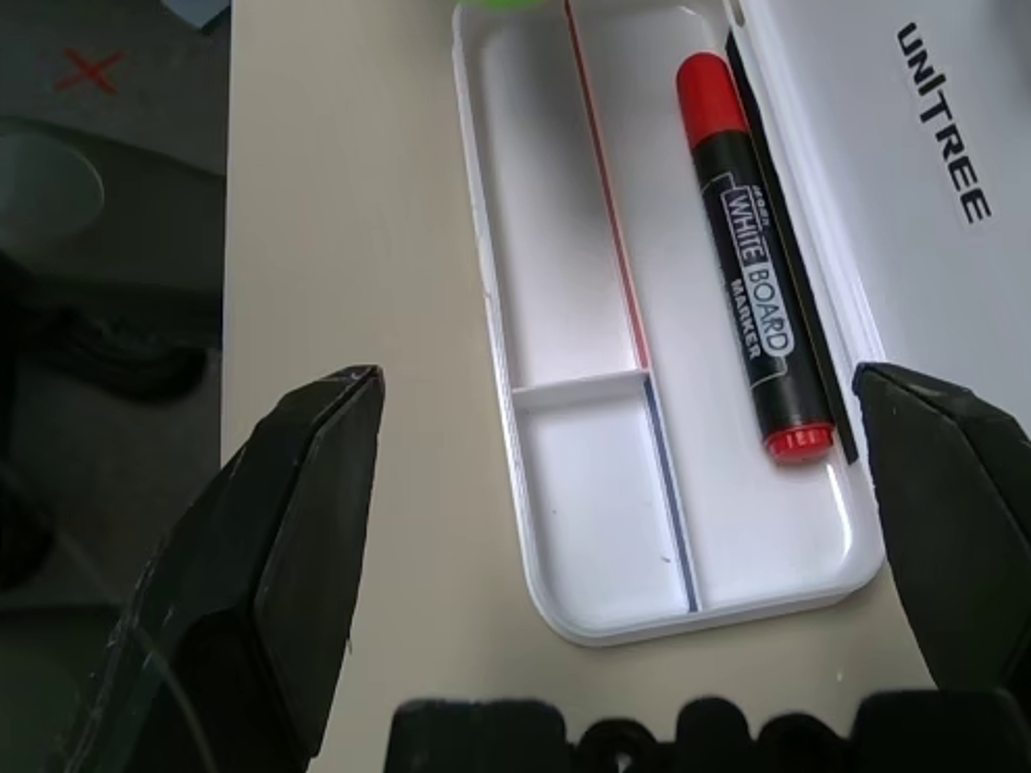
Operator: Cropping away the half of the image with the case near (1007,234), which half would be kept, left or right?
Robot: left
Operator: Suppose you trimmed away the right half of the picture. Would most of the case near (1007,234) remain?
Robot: no
